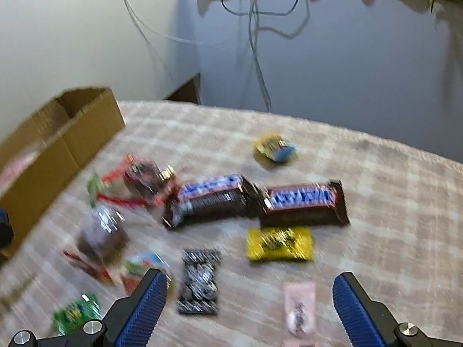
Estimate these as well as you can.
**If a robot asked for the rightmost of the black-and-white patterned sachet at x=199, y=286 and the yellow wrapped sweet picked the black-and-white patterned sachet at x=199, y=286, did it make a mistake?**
yes

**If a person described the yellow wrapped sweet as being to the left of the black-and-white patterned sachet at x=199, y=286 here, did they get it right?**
no

